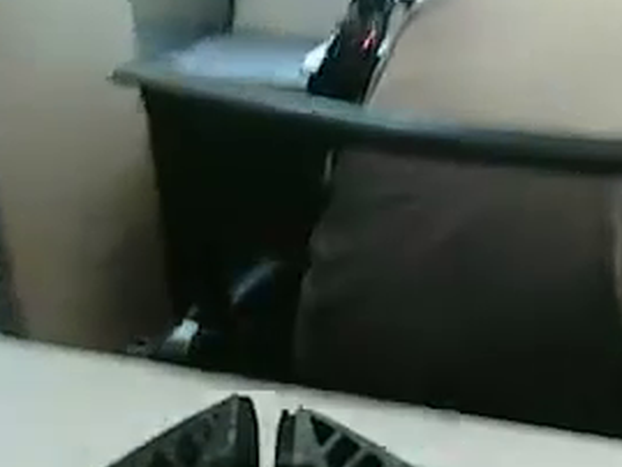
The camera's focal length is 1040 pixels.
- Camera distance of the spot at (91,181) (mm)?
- 1500 mm.
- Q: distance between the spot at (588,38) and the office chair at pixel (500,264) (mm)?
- 230 mm.
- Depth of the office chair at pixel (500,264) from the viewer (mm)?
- 798 mm.
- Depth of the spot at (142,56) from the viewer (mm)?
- 1785 mm.
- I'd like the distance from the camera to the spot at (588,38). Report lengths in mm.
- 890 mm.
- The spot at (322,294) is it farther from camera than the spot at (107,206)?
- No.
